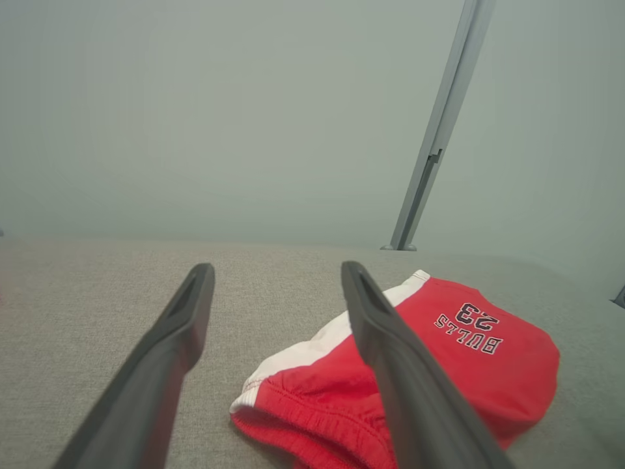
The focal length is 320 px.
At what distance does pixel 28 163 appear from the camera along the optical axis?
590 mm

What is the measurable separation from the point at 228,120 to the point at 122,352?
0.537 metres

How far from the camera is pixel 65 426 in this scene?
178mm

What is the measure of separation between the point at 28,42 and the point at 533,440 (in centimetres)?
87.7

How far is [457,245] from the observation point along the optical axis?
96.6cm

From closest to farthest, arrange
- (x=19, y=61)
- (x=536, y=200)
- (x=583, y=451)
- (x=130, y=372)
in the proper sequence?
(x=130, y=372) → (x=583, y=451) → (x=19, y=61) → (x=536, y=200)

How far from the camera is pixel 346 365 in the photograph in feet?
0.730

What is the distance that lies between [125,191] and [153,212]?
72mm

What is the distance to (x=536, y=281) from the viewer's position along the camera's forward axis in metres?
0.527

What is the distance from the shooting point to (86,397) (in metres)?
0.197

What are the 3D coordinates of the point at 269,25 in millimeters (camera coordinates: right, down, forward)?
(-81, -395, 607)

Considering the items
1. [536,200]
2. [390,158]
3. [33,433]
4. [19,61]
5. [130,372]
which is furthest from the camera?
[536,200]

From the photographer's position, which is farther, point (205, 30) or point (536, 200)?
point (536, 200)

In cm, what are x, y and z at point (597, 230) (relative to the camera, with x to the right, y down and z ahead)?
(90.8, -1.1, 106.5)

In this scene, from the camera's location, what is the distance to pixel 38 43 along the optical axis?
518 millimetres

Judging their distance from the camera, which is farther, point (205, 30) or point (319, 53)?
point (319, 53)

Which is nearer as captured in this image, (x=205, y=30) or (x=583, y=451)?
(x=583, y=451)

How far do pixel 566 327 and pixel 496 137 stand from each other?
22.86 inches

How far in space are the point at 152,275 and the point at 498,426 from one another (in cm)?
34.0

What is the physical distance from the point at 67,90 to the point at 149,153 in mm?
178

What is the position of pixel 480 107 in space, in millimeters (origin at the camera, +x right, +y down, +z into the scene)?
(394, -299, 791)

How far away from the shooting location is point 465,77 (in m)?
0.753

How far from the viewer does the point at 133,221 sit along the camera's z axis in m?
0.694
